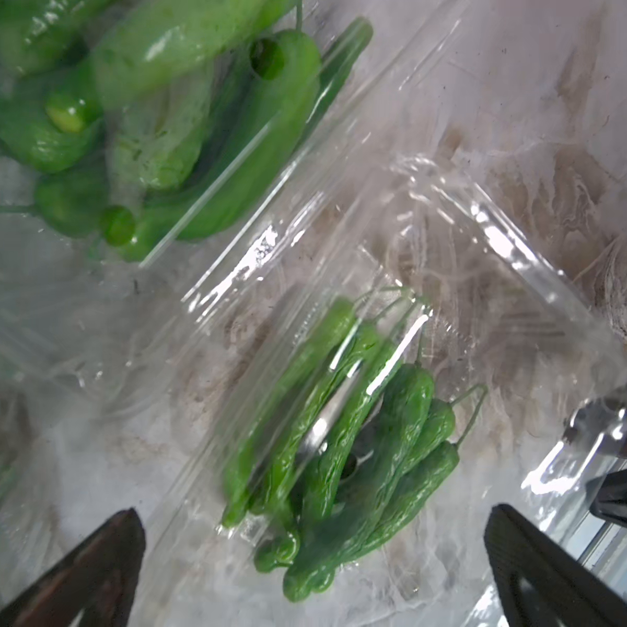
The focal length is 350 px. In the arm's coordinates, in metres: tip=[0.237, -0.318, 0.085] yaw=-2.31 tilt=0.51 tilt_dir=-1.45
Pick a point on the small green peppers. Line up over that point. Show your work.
Small green peppers: at (341, 434)
Going straight down, the gripper lands at: (267, 434)
Gap right in the picture ≈ 0.029 m
Gap up in the picture ≈ 0.001 m
Picture right, in the arm's axes = (cos(yaw), sin(yaw)) = (cos(-2.31), sin(-2.31)) = (-0.674, -0.739)
Picture up, in the arm's axes = (-sin(yaw), cos(yaw)) = (0.739, -0.674)
Move = gap right × picture right + gap up × picture up = 0.029 × (-0.674, -0.739) + 0.001 × (0.739, -0.674) = (-0.019, -0.022) m
Target = tip + move = (0.237, -0.318) + (-0.019, -0.022) = (0.218, -0.340) m
Distance to move = √((-0.019)² + (-0.022)²) = 0.029 m
Already lined up (within 0.02 m)? 0.029 ≥ 0.02, so no
